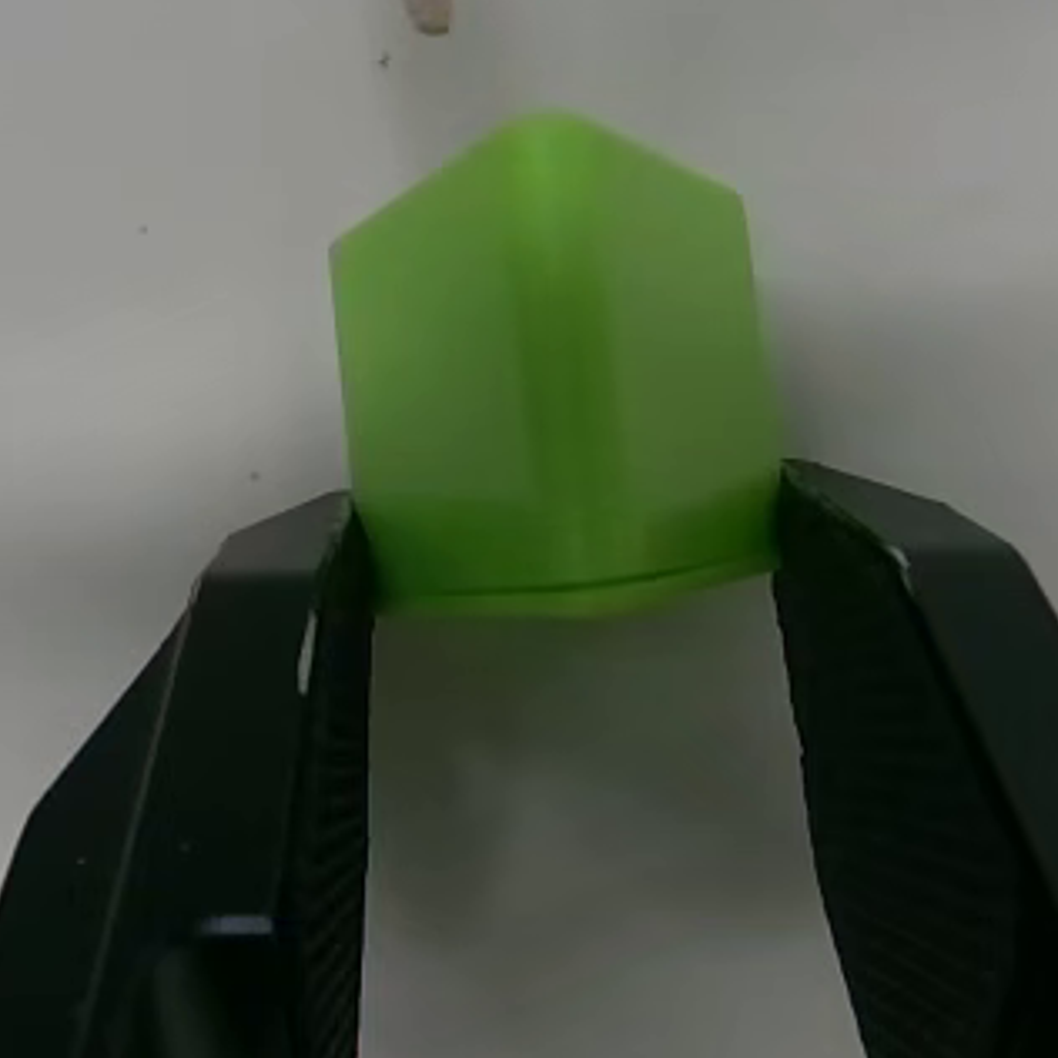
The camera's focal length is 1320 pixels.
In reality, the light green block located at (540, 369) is 1.2 inches wide.
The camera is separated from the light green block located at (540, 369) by 3.1 inches.
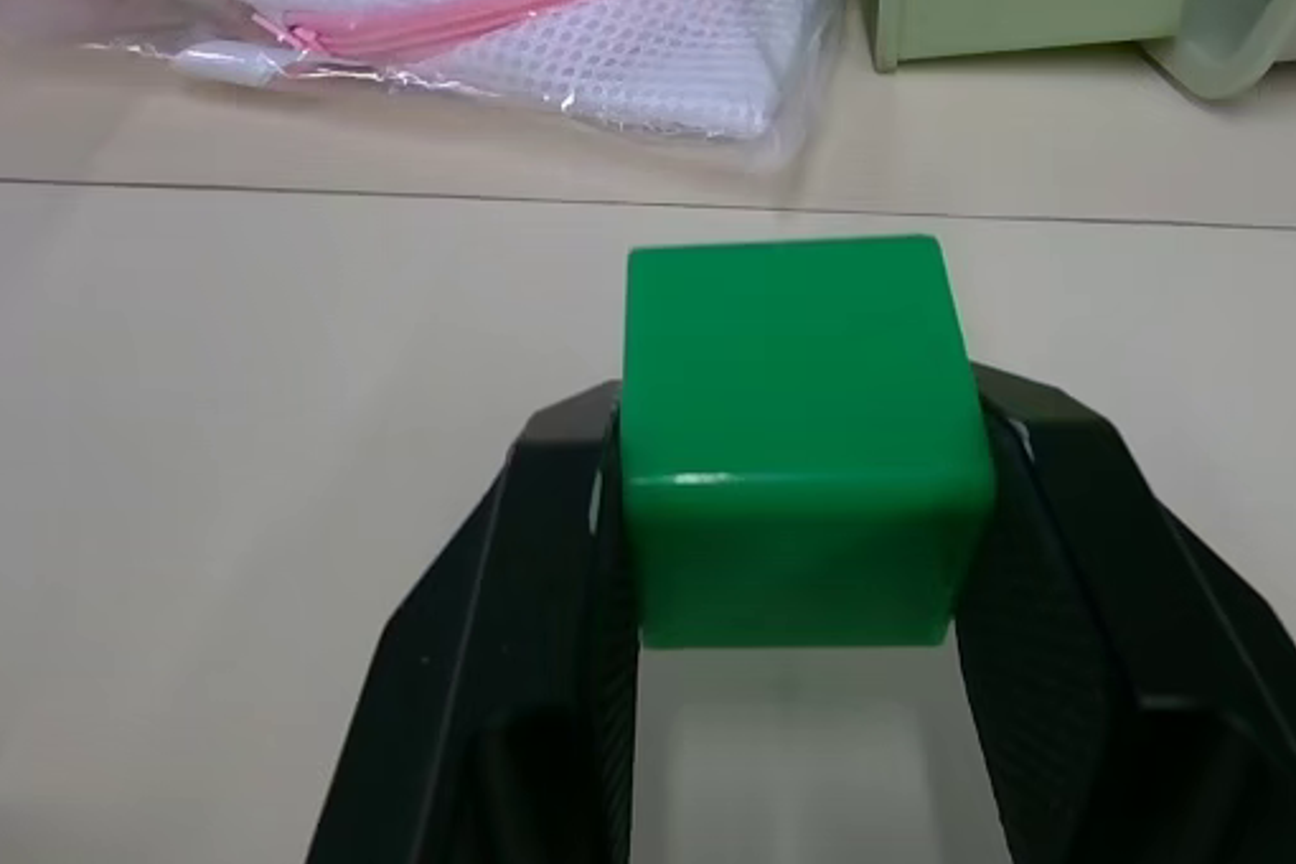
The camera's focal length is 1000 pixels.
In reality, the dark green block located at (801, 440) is 1.1 inches wide.
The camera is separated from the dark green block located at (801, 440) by 2.9 inches.
